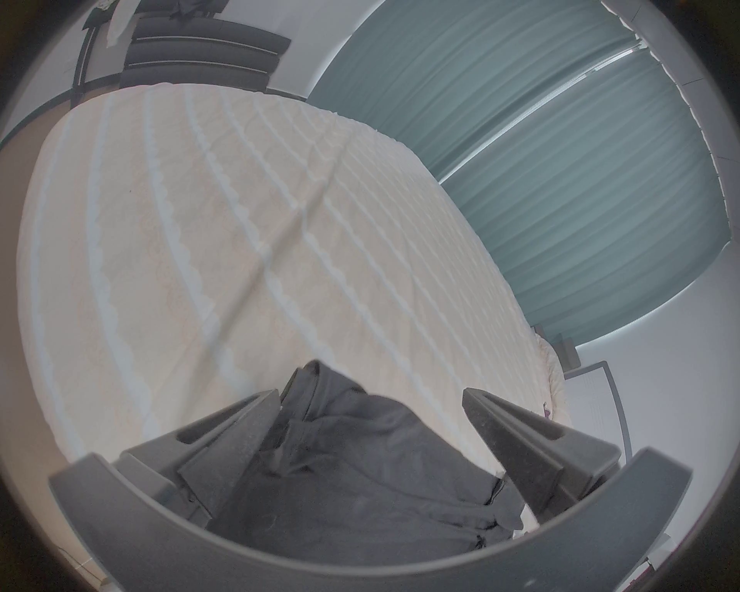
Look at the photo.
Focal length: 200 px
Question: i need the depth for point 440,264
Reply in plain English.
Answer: The depth is 48.3 cm.

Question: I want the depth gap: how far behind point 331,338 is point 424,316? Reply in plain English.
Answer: By about 13.2 cm.

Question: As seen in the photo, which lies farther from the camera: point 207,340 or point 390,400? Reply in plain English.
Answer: Point 390,400 is the farther one.

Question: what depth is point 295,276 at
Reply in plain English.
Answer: The depth is 20.7 cm.

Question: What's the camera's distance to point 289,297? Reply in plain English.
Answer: Estimated at 19.2 cm.

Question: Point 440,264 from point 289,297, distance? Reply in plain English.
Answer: ~39.8 cm

